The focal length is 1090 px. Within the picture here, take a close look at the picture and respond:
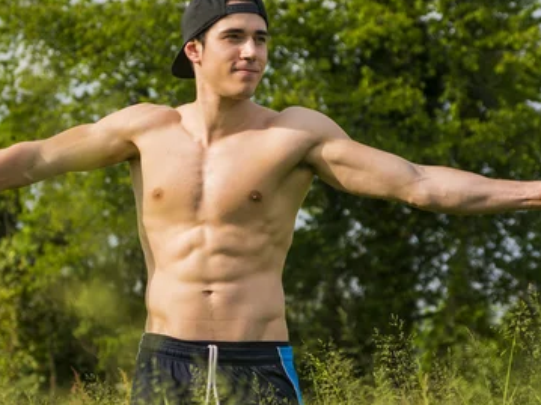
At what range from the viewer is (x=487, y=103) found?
22.6 metres

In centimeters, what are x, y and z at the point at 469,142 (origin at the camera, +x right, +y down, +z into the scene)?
(370, -112, 2055)

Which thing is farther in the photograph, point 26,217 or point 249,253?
point 26,217

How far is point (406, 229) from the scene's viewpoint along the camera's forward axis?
22358 millimetres

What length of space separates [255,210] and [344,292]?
18.5 m

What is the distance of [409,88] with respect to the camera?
2088 centimetres

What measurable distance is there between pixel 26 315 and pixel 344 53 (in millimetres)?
9111

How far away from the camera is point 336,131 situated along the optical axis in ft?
14.1

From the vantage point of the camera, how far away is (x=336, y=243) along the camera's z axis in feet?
71.7

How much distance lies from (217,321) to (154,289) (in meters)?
0.32

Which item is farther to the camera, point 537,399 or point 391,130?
point 391,130

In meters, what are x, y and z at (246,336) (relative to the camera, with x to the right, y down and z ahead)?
(-0.09, 0.49, 4.04)

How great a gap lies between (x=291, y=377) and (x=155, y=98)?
17.7m

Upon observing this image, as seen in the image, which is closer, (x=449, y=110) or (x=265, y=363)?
(x=265, y=363)

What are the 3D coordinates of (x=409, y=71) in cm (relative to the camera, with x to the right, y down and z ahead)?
(278, -263, 2212)

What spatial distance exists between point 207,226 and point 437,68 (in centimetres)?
1874

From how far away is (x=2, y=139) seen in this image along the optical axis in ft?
75.3

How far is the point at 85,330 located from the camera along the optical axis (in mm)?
23191

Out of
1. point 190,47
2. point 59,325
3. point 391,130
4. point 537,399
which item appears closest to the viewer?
point 537,399

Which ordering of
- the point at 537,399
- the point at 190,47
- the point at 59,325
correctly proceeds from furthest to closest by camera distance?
the point at 59,325, the point at 190,47, the point at 537,399

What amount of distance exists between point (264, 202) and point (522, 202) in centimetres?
96

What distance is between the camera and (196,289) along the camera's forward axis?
161 inches

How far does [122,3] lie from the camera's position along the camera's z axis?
2247 cm
